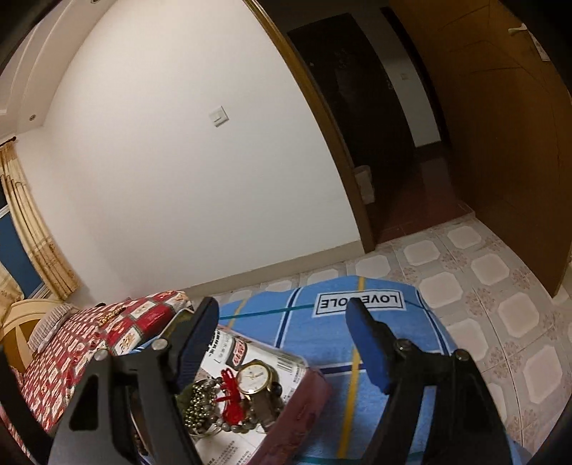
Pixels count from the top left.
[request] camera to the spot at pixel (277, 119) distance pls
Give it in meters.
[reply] Approx. 0.940 m.
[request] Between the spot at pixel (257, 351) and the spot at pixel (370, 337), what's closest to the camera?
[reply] The spot at pixel (370, 337).
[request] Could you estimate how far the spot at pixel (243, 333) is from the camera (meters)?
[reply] Approx. 0.230 m.
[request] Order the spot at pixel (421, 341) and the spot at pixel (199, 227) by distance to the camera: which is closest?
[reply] The spot at pixel (421, 341).
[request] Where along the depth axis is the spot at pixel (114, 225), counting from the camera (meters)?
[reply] Approx. 1.460 m.
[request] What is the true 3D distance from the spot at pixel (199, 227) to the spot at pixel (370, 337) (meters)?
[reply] Approx. 1.378 m.
